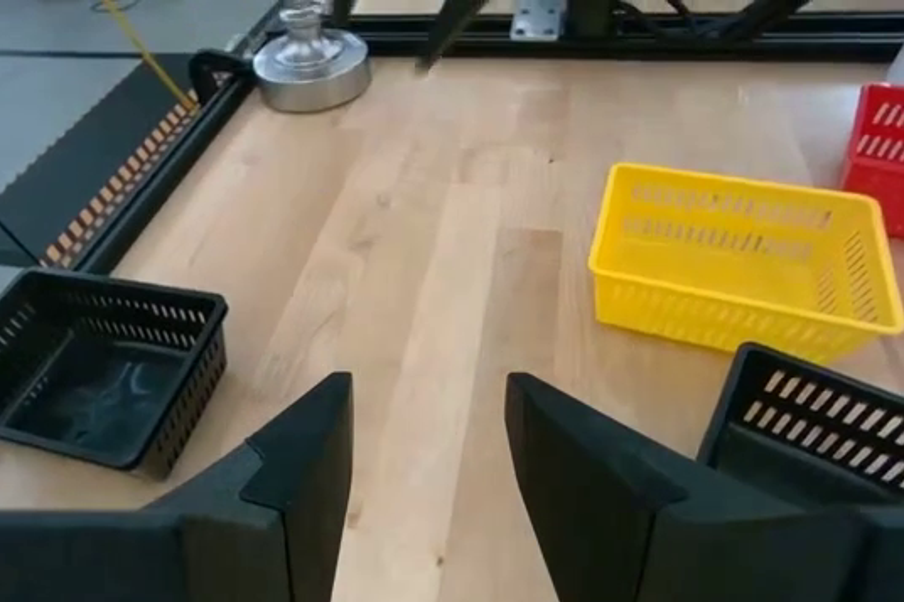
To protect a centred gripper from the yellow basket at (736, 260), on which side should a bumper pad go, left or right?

right

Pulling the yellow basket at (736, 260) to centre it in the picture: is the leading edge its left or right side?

left

